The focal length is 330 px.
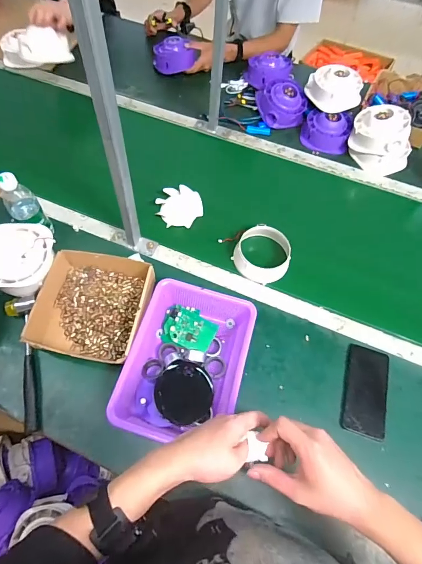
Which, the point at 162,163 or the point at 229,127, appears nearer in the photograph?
the point at 162,163

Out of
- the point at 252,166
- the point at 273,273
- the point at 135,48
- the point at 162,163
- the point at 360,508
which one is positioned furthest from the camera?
the point at 135,48

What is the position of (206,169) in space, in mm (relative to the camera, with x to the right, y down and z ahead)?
(-12, -278, 808)

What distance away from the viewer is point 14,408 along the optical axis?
60.2 centimetres

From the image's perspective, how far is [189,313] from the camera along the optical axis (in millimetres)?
666

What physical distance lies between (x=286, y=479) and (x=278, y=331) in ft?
1.15

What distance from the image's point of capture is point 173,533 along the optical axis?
0.40 metres

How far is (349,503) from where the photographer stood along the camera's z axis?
35.7 cm

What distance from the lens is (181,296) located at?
27.10 inches

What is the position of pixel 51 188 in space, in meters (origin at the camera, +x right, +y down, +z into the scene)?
(-0.455, -0.266, 0.921)

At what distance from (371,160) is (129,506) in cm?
90.2

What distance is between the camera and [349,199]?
3.408ft

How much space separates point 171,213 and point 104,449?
0.50 meters

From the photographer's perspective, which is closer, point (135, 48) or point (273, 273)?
point (273, 273)

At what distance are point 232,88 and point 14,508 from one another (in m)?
1.25

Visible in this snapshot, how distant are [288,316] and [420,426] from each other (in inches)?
11.62

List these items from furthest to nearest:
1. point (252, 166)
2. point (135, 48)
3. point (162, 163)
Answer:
point (135, 48)
point (252, 166)
point (162, 163)

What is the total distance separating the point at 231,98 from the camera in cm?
96.1

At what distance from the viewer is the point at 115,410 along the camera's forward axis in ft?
1.82

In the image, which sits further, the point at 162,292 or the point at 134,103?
the point at 134,103

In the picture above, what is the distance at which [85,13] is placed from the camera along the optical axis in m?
0.34

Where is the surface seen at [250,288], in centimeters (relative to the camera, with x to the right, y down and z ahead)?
(8.5, 1.3, 73.3)

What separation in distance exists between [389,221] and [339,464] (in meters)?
0.84
